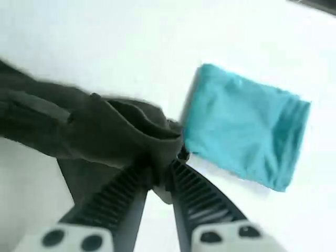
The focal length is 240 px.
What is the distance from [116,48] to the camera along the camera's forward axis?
0.338 meters

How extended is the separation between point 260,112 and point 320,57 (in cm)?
16.7

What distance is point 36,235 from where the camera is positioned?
7.0cm

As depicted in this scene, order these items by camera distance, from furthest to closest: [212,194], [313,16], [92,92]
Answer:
[313,16] → [92,92] → [212,194]

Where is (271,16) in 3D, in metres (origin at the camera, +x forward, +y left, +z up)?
(0.397, -0.164, 0.184)

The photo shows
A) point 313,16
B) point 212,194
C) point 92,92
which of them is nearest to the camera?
point 212,194

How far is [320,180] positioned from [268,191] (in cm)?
8.9

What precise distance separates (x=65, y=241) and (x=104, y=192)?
3.0cm

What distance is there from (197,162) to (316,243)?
0.207 meters

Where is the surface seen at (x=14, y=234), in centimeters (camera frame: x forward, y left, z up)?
(27.1, 18.4, -12.5)

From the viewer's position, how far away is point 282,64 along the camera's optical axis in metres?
0.383

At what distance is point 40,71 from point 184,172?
0.283 meters

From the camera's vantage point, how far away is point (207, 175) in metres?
0.325

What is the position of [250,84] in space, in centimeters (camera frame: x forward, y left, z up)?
(34.3, -11.1, 6.1)

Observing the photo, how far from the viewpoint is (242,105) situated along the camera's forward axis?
33.5 cm

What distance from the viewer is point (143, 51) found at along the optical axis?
0.345m

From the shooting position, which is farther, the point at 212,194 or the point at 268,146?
the point at 268,146

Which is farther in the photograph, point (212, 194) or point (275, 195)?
point (275, 195)

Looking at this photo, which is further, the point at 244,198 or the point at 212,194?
the point at 244,198

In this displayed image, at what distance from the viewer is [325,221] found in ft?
1.130

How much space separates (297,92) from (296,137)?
0.294ft

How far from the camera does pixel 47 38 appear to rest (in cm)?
32.3

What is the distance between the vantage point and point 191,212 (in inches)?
3.53
